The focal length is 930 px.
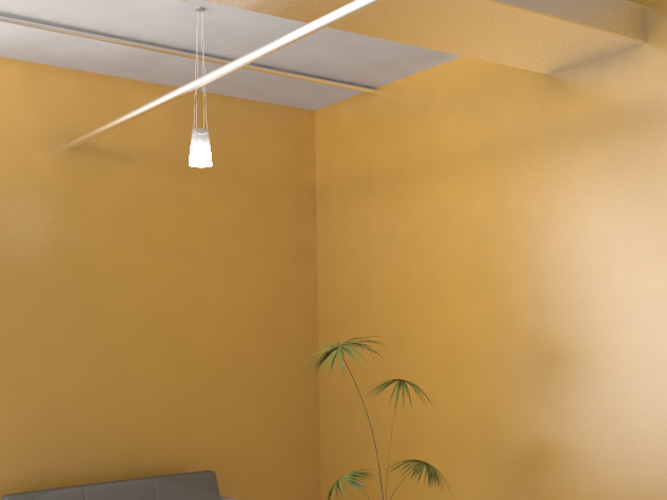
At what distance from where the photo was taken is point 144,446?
8919 mm

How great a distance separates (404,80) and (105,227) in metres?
3.17

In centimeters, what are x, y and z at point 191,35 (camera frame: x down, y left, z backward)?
(-179, 118, -792)

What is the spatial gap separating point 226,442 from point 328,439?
1136 millimetres

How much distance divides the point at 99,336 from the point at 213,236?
1.52 metres

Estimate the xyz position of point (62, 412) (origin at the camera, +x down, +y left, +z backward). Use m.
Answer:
(1.43, 2.38, -8.51)

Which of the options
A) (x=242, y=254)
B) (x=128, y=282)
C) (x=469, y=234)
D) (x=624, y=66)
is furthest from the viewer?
(x=242, y=254)

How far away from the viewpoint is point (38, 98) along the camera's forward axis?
8.66m

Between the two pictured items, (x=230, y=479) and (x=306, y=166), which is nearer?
(x=230, y=479)

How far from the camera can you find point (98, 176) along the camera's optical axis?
8.91m

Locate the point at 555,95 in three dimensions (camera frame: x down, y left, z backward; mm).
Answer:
(-1273, -1823, -7542)

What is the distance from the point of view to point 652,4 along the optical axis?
6798 mm

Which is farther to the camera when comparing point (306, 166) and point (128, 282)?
point (306, 166)

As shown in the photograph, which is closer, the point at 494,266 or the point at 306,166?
the point at 494,266

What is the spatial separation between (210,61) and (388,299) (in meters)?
2.82

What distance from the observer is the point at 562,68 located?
7.49 m

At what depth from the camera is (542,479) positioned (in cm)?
748

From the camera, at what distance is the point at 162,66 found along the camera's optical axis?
8.80 meters

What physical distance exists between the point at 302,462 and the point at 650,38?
5604mm

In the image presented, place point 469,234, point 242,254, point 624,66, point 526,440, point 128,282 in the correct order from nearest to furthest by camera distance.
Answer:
point 624,66 < point 526,440 < point 469,234 < point 128,282 < point 242,254

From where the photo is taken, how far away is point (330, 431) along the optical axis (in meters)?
9.90

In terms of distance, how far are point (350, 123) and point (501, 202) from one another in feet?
7.99

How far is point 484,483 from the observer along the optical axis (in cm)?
801
